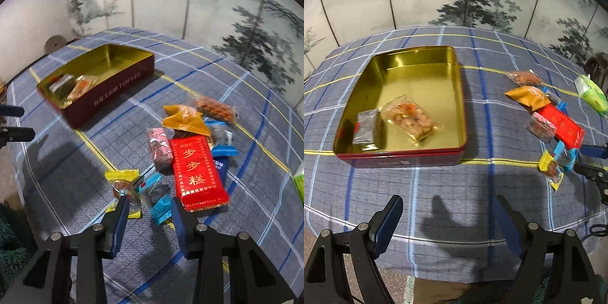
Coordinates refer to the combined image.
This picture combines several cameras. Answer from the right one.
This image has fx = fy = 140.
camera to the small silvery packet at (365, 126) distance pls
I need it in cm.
17.5
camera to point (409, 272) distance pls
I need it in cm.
12.8
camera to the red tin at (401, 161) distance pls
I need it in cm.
16.5
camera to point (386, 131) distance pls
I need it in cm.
20.6
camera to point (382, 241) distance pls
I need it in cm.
6.3
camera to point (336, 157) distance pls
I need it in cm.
18.1
